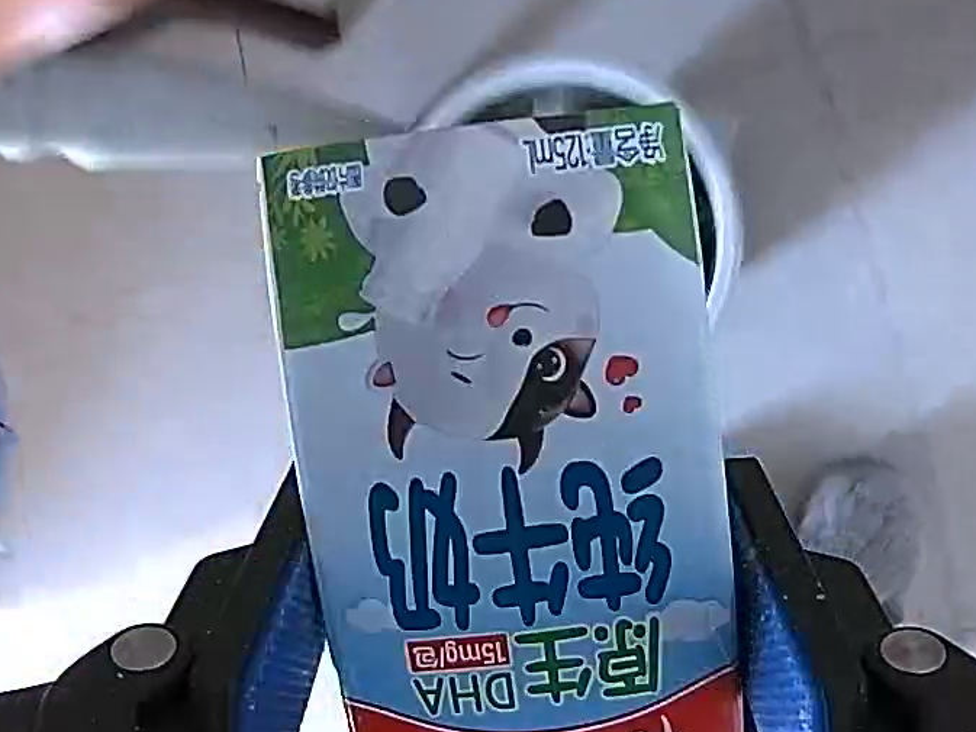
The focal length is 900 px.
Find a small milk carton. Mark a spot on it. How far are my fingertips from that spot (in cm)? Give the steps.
Where the fingertips would meet: at (534, 496), depth: about 12.9 cm
Small milk carton: at (488, 300), depth: about 10.0 cm
Forward = object depth - fingertip depth = 10.0 - 12.9 = -2.9 cm
Right of the fingertips: about -0.5 cm
Down from the fingertips: about -3.1 cm
Distance = sqrt(forward^2 + right^2 + down^2) = sqrt((-2.9)^2 + (-0.5)^2 + (-3.1)^2) = 4.3 cm
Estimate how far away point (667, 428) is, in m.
0.099
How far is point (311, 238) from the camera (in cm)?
10.2
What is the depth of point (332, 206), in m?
0.102
